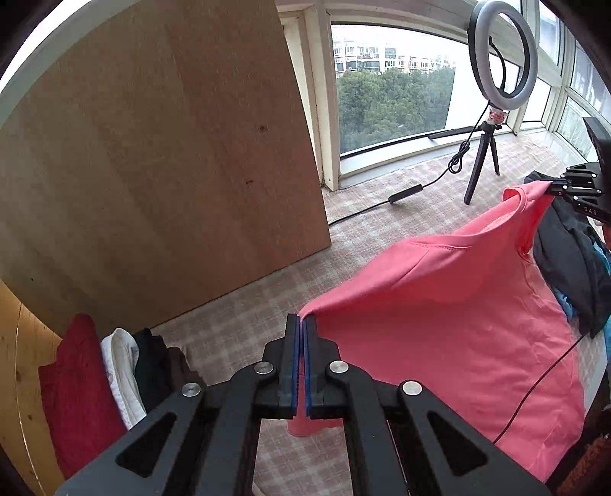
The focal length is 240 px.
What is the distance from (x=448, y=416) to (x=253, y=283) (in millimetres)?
307

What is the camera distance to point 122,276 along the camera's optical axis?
29.3cm

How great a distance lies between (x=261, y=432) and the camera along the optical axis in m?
0.219

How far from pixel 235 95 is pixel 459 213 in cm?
40.3

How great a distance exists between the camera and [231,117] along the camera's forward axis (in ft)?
0.770

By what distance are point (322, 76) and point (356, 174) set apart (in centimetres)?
20.3

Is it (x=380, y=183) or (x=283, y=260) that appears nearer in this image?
(x=283, y=260)

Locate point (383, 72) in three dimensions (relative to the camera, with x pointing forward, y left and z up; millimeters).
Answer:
(382, -182, 417)

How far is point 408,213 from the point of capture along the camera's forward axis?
1.193 ft

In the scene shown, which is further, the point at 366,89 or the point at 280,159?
the point at 366,89

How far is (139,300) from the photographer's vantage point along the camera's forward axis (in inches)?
13.09

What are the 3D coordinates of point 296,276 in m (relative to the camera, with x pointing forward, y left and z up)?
(0.329, 0.008, -0.025)

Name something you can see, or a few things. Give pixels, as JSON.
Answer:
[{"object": "pink shirt", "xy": [451, 317]}]

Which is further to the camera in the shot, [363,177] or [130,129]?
[363,177]

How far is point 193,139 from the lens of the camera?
0.232m

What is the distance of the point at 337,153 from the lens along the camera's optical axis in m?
0.421

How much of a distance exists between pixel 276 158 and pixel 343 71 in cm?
27.5

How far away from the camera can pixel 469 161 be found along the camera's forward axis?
43.3 cm
